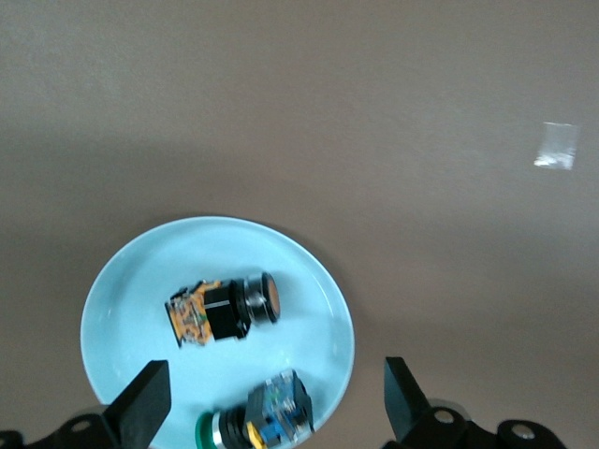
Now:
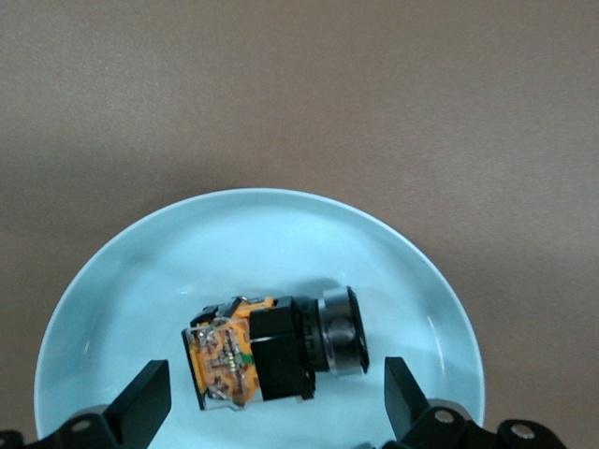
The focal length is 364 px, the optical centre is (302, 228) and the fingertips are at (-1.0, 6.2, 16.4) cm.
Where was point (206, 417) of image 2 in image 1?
[183, 353]
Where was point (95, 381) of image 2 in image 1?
[116, 338]
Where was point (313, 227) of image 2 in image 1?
[245, 235]
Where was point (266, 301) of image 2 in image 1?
[215, 283]
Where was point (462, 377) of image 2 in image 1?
[343, 327]
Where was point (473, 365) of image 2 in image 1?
[346, 319]
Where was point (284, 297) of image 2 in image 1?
[226, 280]
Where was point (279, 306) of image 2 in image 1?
[222, 285]
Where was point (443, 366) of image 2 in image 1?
[333, 320]
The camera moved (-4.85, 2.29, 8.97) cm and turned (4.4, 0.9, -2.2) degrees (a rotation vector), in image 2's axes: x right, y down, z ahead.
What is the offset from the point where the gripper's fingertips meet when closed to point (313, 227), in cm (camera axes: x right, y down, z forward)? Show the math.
In image 1: (245, 235)
Lens distortion: small
With the camera's turn undone = (245, 235) rotated by (-4.4, -0.9, 2.2) degrees = (238, 261)
Disparity in x = 238 - 313 = -75 px
Pixels from centre = 238 - 302 = -64 px
Depth = (focal length * move right - pixels from centre * move ahead) / disparity = (364 * (-4.85) - (-64) * 8.97) / (-75) = (-1765.4 - (-574.08)) / (-75) = -1191.32 / (-75) = 15.9 cm
Right of the camera = (x - centre x) * depth / focal length = (313 - 302) * 15.9 / 364 = 0.5 cm
Down from the camera = (y - centre y) * depth / focal length = (227 - 228) * 15.9 / 364 = 0.0 cm
From the fingertips = (right, down, depth) - fingertips = (0.5, 0.0, 15.9) - (-1.0, 6.2, 16.4) = (1.5, -6.2, -0.5) cm
Between the fingers? no
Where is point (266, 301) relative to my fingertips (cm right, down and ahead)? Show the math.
In image 1: (215, 283)
Lens distortion: small
With the camera's turn undone = (215, 283) rotated by (-4.4, -0.9, 2.2) degrees = (205, 309)
Disparity in x = 205 - 266 = -61 px
Pixels from centre = 205 - 302 = -97 px
Depth = (focal length * move right - pixels from centre * move ahead) / disparity = (364 * (-4.85) - (-97) * 8.97) / (-61) = (-1765.4 - (-870.09)) / (-61) = -895.31 / (-61) = 14.7 cm
Right of the camera = (x - centre x) * depth / focal length = (266 - 302) * 14.7 / 364 = -1.5 cm
Down from the camera = (y - centre y) * depth / focal length = (301 - 228) * 14.7 / 364 = 2.9 cm
From the fingertips = (right, down, depth) - fingertips = (-1.5, 2.9, 14.7) - (-1.0, 6.2, 16.4) = (-0.5, -3.3, -1.7) cm
Between the fingers? no
